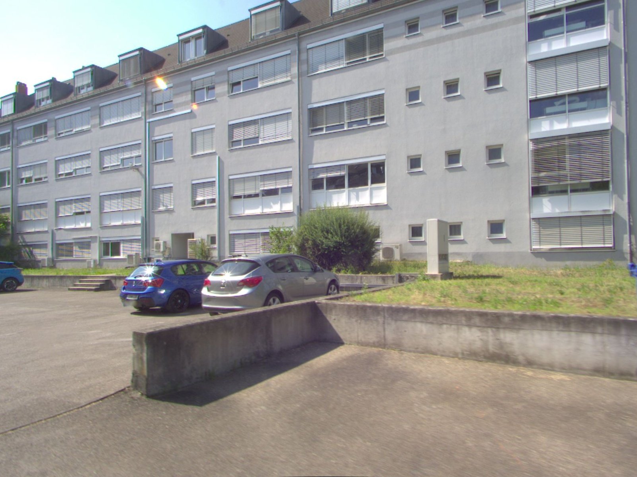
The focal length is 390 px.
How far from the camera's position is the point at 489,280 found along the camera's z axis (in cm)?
1052

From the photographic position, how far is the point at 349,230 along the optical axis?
1412cm

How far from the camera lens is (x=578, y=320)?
14.8 feet

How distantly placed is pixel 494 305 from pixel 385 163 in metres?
13.9

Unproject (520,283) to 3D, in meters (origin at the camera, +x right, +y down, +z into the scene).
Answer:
(4.83, 1.03, 9.22)

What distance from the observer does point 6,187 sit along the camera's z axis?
111 ft

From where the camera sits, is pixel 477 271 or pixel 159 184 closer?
pixel 477 271

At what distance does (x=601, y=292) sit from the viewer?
703cm

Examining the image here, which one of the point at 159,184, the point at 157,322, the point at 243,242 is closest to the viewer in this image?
the point at 157,322

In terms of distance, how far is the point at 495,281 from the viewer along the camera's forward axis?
10.2 meters

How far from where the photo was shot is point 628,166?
46.5 feet

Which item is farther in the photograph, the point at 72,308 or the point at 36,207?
the point at 36,207

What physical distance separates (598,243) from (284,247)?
41.9 feet

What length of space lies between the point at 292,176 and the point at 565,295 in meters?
15.7

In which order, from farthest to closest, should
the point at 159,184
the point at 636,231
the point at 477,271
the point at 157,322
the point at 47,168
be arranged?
the point at 47,168 > the point at 159,184 > the point at 636,231 > the point at 477,271 > the point at 157,322

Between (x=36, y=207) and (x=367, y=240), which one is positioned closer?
(x=367, y=240)

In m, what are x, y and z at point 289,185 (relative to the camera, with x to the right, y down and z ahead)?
(-1.54, -2.74, 20.99)

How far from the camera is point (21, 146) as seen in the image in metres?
33.0

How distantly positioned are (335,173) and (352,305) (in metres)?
14.3

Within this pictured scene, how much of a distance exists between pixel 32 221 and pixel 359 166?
27.5m

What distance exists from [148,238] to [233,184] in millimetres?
7423

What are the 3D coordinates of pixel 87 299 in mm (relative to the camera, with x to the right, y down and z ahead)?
(-8468, 2165, 14427)

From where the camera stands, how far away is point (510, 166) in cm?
1610
